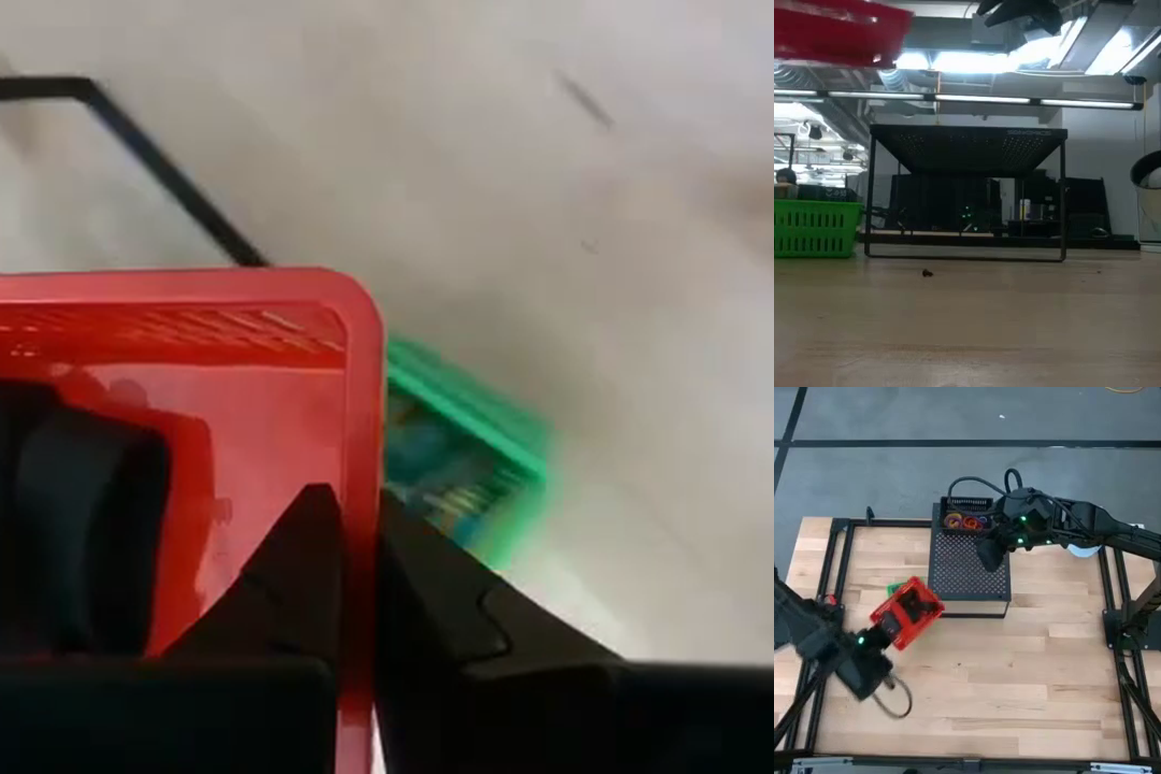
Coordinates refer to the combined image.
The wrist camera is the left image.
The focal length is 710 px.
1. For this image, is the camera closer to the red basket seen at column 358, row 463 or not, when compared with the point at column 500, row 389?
Yes.
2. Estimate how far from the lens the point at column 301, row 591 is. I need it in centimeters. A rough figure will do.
7 cm.
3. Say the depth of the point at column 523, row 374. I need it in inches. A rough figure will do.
I'd estimate 12 in.
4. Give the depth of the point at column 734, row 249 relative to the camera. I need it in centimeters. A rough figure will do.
27 cm.
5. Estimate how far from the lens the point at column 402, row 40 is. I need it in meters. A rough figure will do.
I'd estimate 0.30 m.
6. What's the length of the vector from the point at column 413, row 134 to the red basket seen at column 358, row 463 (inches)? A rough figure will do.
About 10 in.
